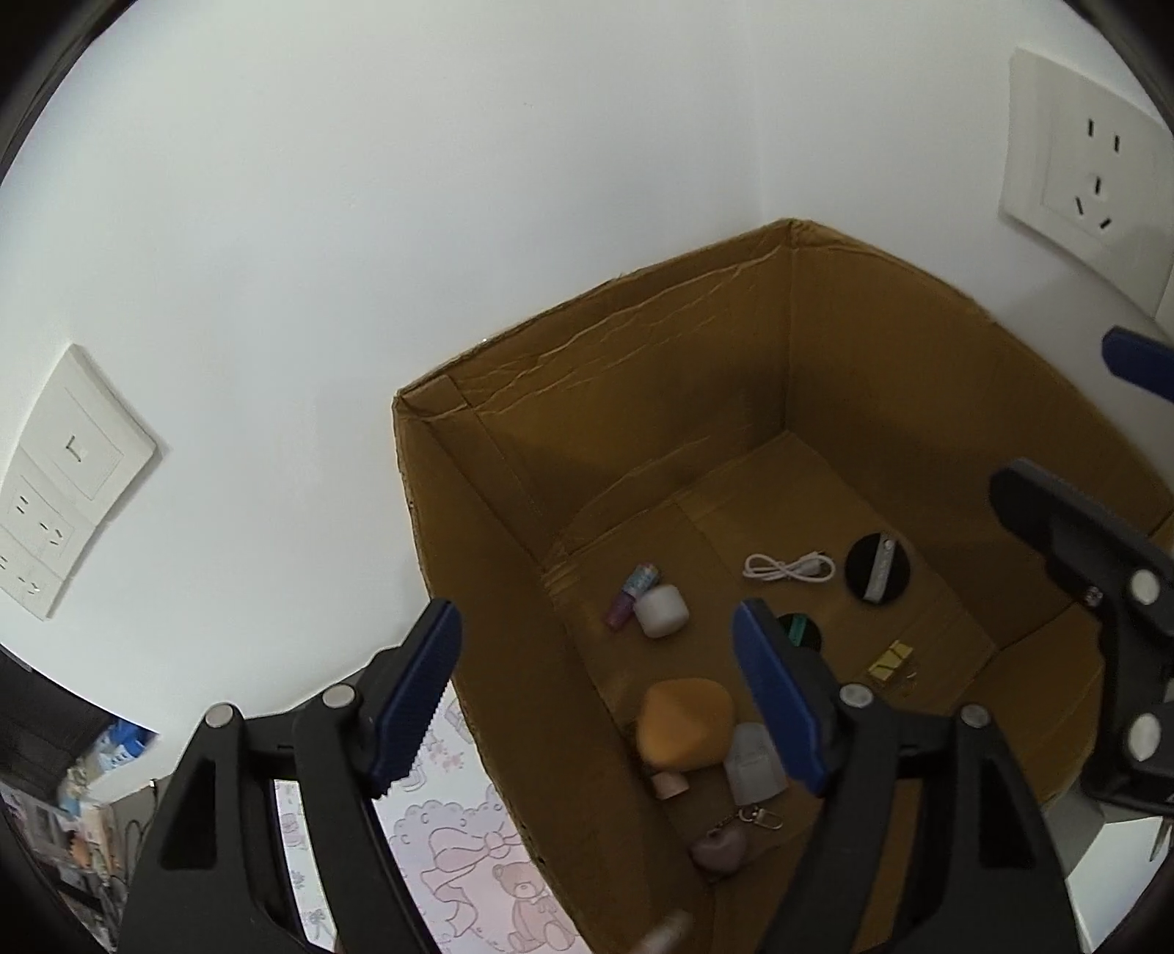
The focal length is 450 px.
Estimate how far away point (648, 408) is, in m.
0.31
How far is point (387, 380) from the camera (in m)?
0.22
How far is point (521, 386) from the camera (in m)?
0.25
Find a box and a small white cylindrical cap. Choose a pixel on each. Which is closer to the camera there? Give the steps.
Box: pixel (780, 389), depth ≈ 35.1 cm
Small white cylindrical cap: pixel (662, 610), depth ≈ 30.3 cm
Depths: 30.3 < 35.1
Answer: small white cylindrical cap
